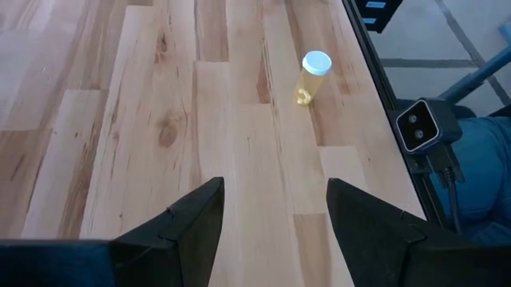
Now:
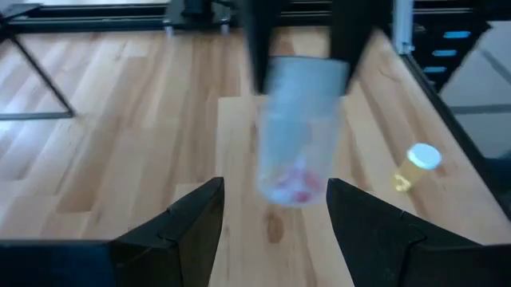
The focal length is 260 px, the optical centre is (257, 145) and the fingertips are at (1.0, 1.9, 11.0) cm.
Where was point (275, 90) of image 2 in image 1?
out of view
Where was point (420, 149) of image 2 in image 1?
[314, 55]
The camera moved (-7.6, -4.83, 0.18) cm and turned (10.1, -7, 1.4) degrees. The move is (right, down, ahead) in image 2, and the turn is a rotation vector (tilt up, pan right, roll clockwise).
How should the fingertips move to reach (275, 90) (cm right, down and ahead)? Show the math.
In image 1: out of view, so can't triangulate
Depth by eye ≈ 11.0 cm
Right of the camera = (x - centre x) · depth / focal length = (275 - 257) · 11.0 / 260 = 0.8 cm
Down from the camera = (y - centre y) · depth / focal length = (90 - 145) · 11.0 / 260 = -2.3 cm
Offset = (right, down, depth) - fingertips = (0.8, -2.3, 11.0) - (1.0, 1.9, 11.0) = (-0.2, -4.2, 0.0) cm
If I closed now, would that point be between the fingertips? no
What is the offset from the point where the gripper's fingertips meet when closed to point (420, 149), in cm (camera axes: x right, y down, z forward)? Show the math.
In image 1: (314, 55)
Lens distortion: small
Corrected for the turn = (314, 55) rotated by (-10.1, 7, -1.4) degrees = (343, 100)
Disparity in x = 343 - 420 = -77 px
Pixels from centre = 343 - 257 = 86 px
Depth = (focal length · move right - pixels from centre · move ahead) / disparity = (260 · (-7.6) - 86 · 0.18) / (-77) = (-1976 - 15.48) / (-77) = -1991.48 / (-77) = 25.9 cm
Right of the camera ≈ 16.4 cm
Down from the camera ≈ 0.4 cm
Offset = (right, down, depth) - fingertips = (16.4, 0.4, 25.9) - (1.0, 1.9, 11.0) = (15.4, -1.5, 14.9) cm
If I closed now, would that point be between the fingertips? no
